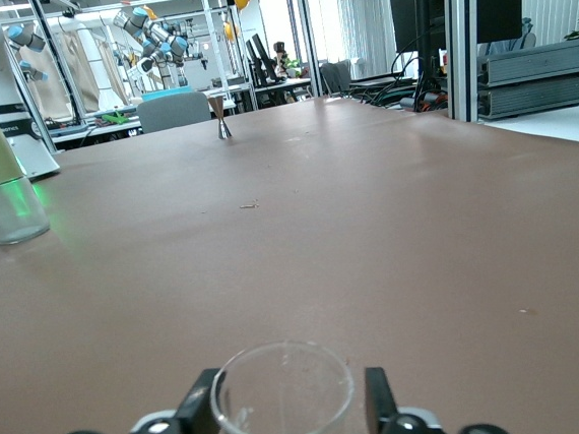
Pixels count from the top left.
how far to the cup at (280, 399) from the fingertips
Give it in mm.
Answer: It measures 10 mm.
